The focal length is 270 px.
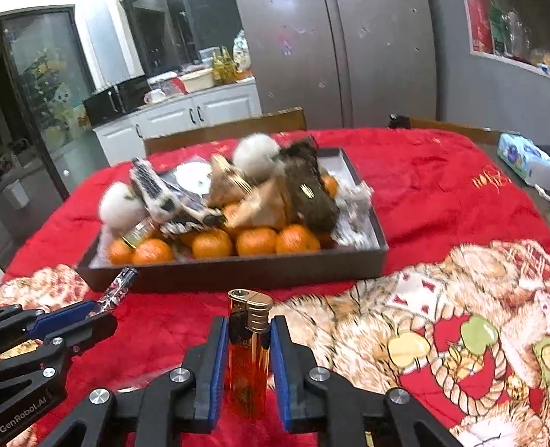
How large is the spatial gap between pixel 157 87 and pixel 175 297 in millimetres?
1961

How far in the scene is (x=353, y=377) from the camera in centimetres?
14.9

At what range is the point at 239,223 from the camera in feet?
0.757

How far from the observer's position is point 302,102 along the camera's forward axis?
116.3 centimetres

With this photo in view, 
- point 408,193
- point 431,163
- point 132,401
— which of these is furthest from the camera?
point 431,163

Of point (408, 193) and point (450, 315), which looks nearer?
point (450, 315)

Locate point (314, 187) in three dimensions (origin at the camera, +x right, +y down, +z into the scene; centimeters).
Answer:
(3.4, -3.1, 22.5)

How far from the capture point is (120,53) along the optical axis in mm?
1590

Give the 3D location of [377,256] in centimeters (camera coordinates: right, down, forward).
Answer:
(8.0, 2.4, 19.6)

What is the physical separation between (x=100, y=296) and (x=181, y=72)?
6.436 ft

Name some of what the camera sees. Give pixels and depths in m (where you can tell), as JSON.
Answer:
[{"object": "tissue pack", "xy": [526, 162]}, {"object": "printed lighter", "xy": [118, 288], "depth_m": 0.162}, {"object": "gold cap", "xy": [258, 311], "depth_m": 0.112}]

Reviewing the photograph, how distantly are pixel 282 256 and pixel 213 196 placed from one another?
106 millimetres

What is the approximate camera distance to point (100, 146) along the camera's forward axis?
177.0 centimetres

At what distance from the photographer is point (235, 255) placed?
24.5cm

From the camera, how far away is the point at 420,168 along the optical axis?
360 mm

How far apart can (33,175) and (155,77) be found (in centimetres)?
142.9

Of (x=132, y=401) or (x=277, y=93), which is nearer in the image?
(x=132, y=401)

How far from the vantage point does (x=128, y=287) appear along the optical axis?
0.554 feet
